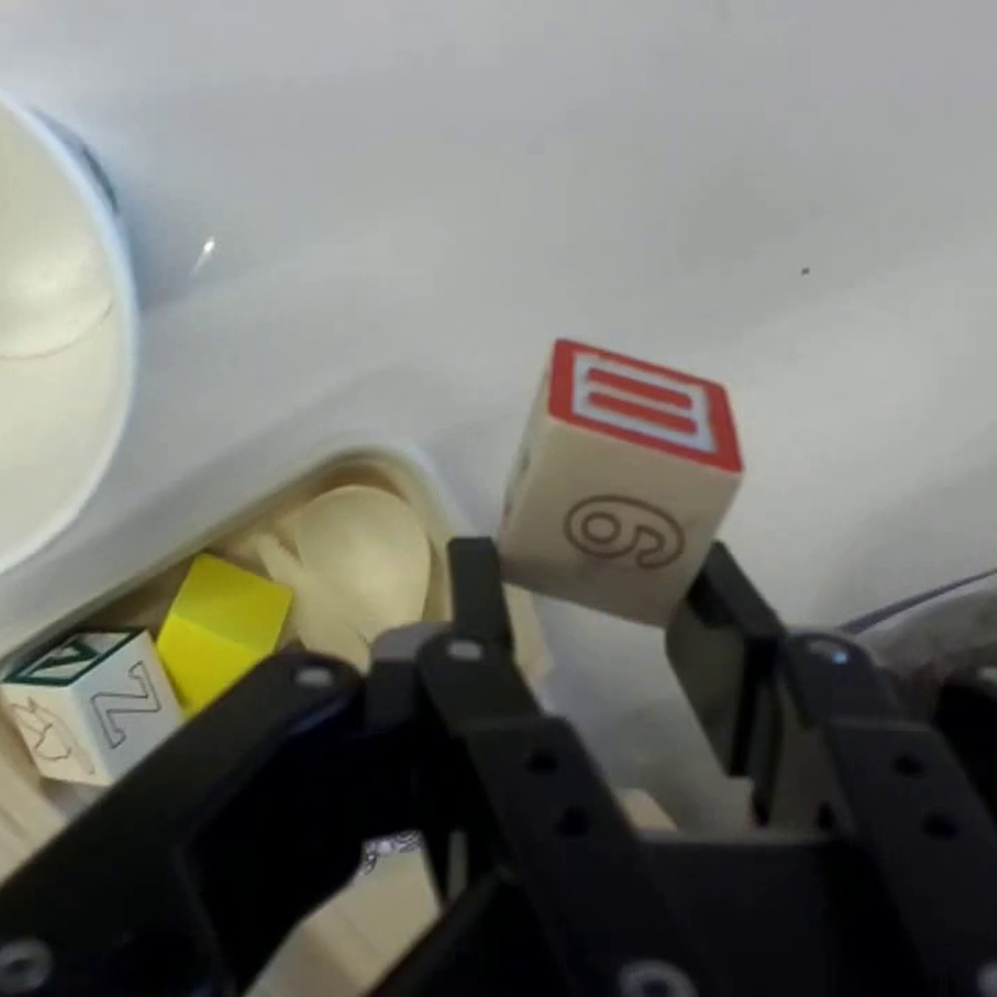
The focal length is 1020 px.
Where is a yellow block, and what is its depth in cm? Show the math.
Pixel: (223, 627)
Opposite edges: (182, 707), (250, 572)
Span in the image = sqrt((250 - 182)^2 + (707 - 572)^2) = 151 px
True span ≈ 4.2 cm
Depth = focal length * true span / span in the image = 1020 * 4.2 / 151 = 28.4 cm
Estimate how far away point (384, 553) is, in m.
0.288
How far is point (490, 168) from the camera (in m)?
0.261
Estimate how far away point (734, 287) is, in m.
0.281
